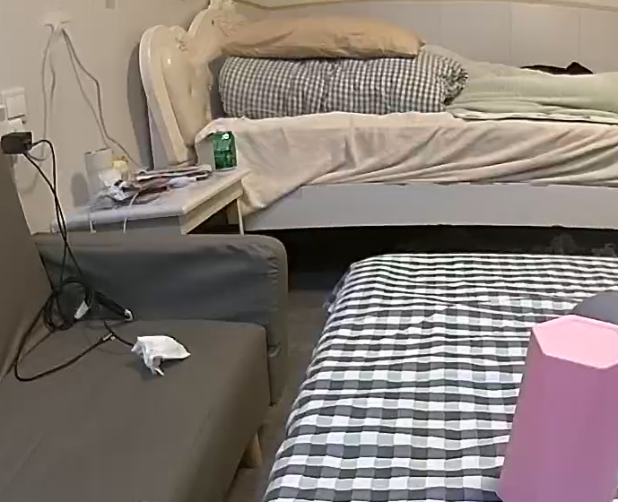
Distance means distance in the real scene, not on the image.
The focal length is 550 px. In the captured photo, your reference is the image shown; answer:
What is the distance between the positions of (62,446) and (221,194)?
93.0 cm

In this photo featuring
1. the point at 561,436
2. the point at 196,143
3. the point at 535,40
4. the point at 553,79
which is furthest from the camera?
the point at 535,40

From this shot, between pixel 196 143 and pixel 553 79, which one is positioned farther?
pixel 553 79

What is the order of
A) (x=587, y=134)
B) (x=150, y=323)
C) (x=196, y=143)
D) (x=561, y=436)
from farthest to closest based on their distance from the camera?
(x=196, y=143) → (x=587, y=134) → (x=150, y=323) → (x=561, y=436)

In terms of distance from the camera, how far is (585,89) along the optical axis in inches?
76.32

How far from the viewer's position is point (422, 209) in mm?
1665

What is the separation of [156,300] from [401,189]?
0.886m

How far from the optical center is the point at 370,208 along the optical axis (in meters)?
1.700

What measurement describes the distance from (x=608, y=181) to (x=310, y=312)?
999 mm

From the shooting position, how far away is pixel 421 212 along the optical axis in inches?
65.76

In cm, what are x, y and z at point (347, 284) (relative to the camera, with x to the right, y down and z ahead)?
(4.0, 3.5, 56.9)

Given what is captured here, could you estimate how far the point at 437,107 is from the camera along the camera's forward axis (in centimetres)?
172.8

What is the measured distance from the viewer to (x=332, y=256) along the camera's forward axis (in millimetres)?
1985

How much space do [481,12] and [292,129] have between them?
5.873 feet

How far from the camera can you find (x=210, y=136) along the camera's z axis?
1.746 metres

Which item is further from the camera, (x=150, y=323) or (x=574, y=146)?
(x=574, y=146)

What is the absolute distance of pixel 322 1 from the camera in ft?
9.827

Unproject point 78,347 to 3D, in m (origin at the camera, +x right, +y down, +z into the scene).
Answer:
(-0.438, 0.161, 0.965)

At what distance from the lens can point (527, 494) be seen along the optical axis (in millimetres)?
231

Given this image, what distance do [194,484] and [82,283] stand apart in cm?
58.8

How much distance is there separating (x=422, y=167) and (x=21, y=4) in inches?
48.76

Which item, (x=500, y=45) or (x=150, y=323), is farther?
(x=500, y=45)

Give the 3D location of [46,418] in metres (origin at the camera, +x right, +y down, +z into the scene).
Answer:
(-0.409, 0.231, 0.748)
